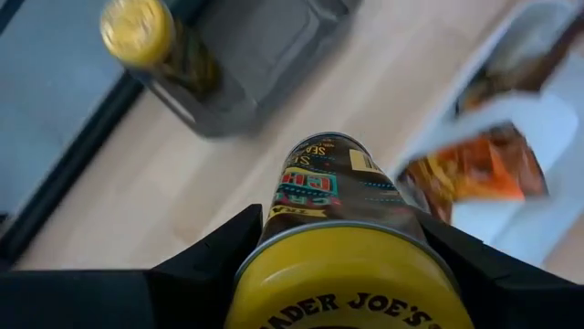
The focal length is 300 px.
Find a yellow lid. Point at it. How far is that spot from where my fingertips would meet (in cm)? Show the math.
Where the fingertips would meet: pixel (322, 219), depth ≈ 11.0 cm
Yellow lid: pixel (137, 19), depth ≈ 19.8 cm
Forward = object depth - fingertip depth = 19.8 - 11.0 = 8.8 cm
Right of the fingertips ≈ -11.7 cm
Down from the fingertips ≈ -11.9 cm
Distance = sqrt(forward^2 + right^2 + down^2) = sqrt(8.8^2 + (-11.7)^2 + (-11.9)^2) = 18.9 cm
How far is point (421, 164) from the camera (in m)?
0.272
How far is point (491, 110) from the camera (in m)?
0.283
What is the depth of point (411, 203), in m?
0.274
